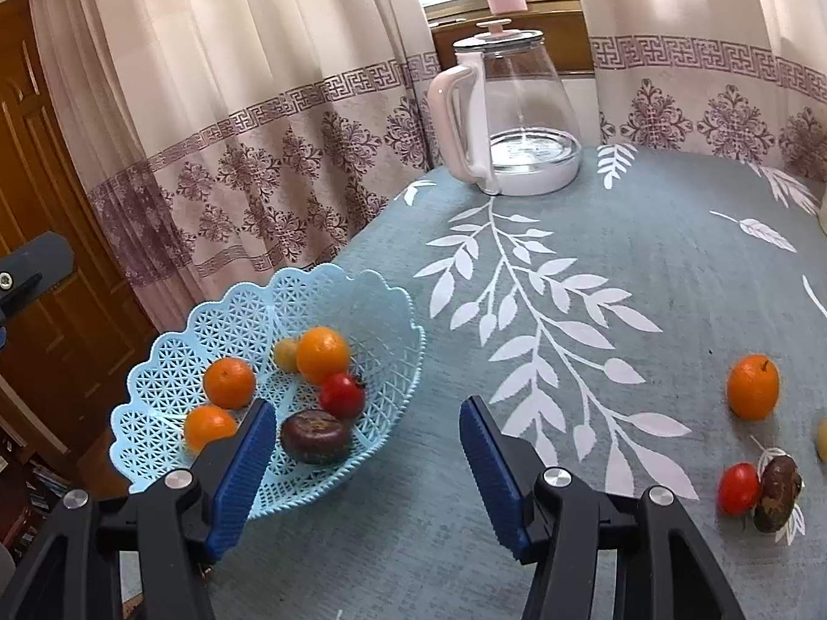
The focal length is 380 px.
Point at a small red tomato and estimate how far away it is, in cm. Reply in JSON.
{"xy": [341, 391], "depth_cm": 22.8}
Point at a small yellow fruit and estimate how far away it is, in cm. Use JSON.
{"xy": [284, 352], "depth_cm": 27.8}
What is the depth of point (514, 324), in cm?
26.1
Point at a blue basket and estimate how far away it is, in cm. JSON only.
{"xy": [372, 314], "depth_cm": 26.7}
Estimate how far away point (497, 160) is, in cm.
41.1
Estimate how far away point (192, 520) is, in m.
0.064
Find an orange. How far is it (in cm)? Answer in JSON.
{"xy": [230, 380], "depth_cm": 25.2}
